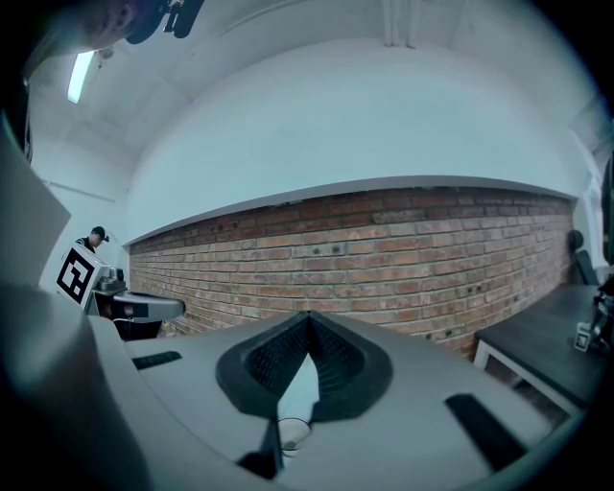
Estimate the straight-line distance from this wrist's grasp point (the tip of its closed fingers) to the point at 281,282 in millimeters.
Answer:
556

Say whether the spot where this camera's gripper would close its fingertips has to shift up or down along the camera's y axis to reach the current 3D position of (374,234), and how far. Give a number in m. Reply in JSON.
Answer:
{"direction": "up", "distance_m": 0.087}

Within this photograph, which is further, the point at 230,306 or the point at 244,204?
the point at 230,306

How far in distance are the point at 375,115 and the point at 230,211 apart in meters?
0.804

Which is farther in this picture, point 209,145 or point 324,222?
point 209,145

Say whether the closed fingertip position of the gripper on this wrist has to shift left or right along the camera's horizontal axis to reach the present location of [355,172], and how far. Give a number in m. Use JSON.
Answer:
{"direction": "right", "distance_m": 0.172}

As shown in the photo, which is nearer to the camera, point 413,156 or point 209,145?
point 413,156

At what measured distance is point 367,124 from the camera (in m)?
0.462

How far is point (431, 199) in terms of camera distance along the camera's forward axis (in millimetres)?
495

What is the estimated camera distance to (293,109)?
565 mm

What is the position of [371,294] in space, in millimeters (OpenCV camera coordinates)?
(255, 208, 530)

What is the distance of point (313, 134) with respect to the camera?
0.519m

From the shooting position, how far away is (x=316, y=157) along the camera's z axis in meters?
0.505

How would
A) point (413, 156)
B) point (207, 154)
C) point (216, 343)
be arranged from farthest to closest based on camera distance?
1. point (207, 154)
2. point (413, 156)
3. point (216, 343)

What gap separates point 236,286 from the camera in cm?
70.3

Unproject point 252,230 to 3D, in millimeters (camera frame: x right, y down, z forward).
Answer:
(-279, -62, 707)

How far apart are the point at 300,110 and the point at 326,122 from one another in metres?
0.172

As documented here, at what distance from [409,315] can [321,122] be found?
889 mm

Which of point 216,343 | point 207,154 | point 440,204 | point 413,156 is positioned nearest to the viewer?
point 216,343

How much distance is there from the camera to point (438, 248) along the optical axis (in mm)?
472

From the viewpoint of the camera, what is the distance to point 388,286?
1.693 feet

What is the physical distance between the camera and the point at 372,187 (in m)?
0.506

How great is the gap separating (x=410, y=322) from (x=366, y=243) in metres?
0.379

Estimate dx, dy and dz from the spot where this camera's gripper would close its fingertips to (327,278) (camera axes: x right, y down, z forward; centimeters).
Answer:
(8.9, 9.5, 47.7)

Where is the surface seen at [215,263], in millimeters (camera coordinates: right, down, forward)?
(-542, 120, 761)

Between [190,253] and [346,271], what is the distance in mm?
1009

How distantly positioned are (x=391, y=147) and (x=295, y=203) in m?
0.465
